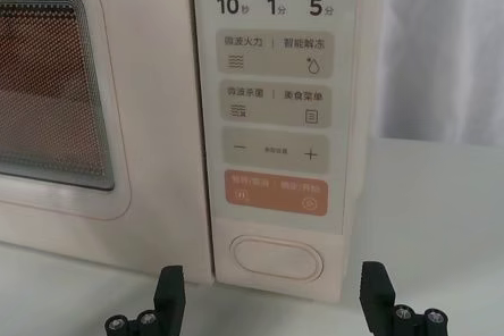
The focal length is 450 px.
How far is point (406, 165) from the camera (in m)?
0.454
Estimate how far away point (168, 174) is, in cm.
26.6
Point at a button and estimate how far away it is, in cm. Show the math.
Pixel: (283, 259)
Endpoints: (231, 250), (323, 265)
Size in the image = sqrt((323 - 231)^2 + (265 - 250)^2) = 93 px
Real size ≈ 5.6 cm
Depth = focal length * real size / size in the image = 450 * 5.6 / 93 = 27.1 cm
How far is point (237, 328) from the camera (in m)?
0.274
